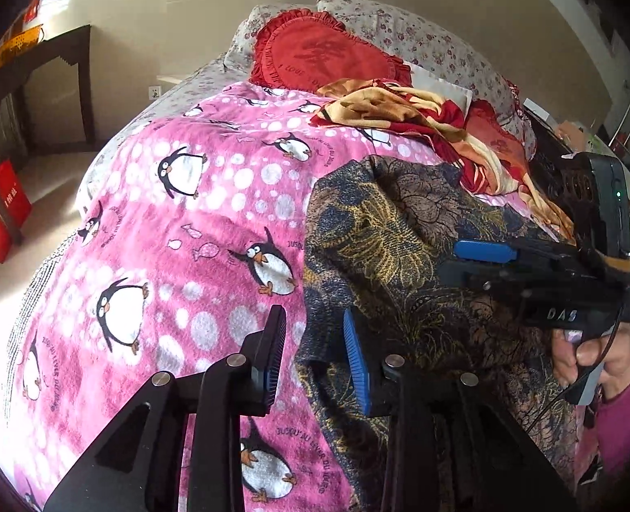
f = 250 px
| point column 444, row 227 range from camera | 214 mm |
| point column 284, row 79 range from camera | 500 mm |
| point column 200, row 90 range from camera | 439 mm |
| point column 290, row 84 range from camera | 499 mm |
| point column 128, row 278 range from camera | 137 mm |
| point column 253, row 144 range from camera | 224 mm |
